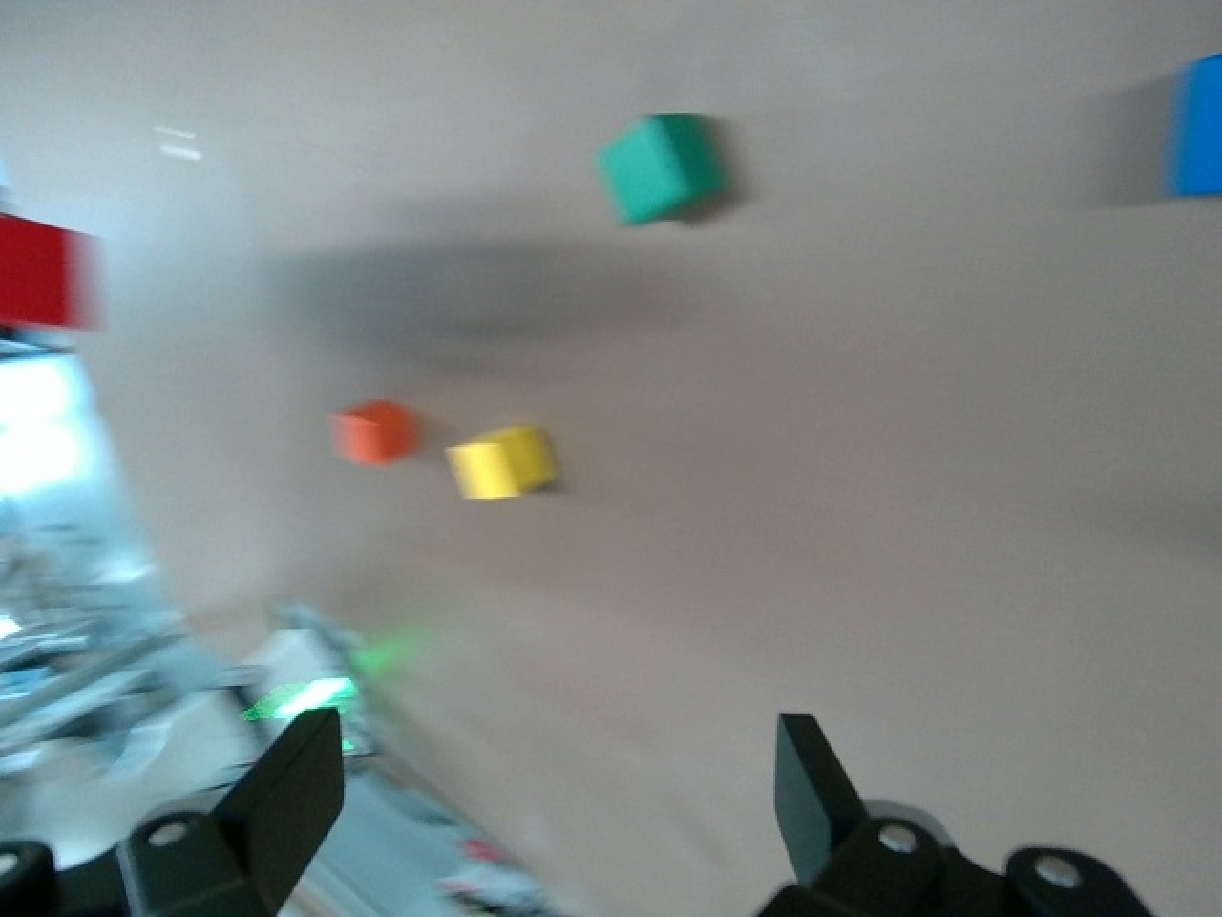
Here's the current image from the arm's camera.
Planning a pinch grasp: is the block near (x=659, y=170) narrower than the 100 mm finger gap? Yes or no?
yes

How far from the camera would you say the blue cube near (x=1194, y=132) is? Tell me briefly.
Its depth is about 284 mm.

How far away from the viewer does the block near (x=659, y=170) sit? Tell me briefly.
437 mm.

